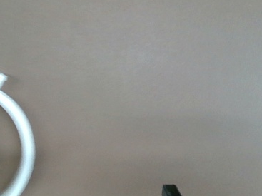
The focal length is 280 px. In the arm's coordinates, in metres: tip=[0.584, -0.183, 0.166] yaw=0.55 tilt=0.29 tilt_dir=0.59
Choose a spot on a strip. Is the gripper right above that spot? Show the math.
Strip: at (25, 149)
Spot straight below the gripper: (49, 130)
Error right in the picture ≈ -0.029 m
Error up in the picture ≈ -0.015 m
Picture right, in the arm's axes = (cos(yaw), sin(yaw)) = (cos(0.55), sin(0.55)) = (0.853, 0.523)
Picture up, in the arm's axes = (-sin(yaw), cos(yaw)) = (-0.523, 0.853)
Move = error right · picture right + error up · picture up = -0.029 · (0.853, 0.523) + (-0.015) · (-0.523, 0.853) = (-0.017, -0.028) m
Goal = tip + move = (0.584, -0.183) + (-0.017, -0.028) = (0.567, -0.211) m
Length of the move = √((-0.017)² + (-0.028)²) = 0.033 m
Lined up (within 0.02 m)? 0.033 ≥ 0.02, so no
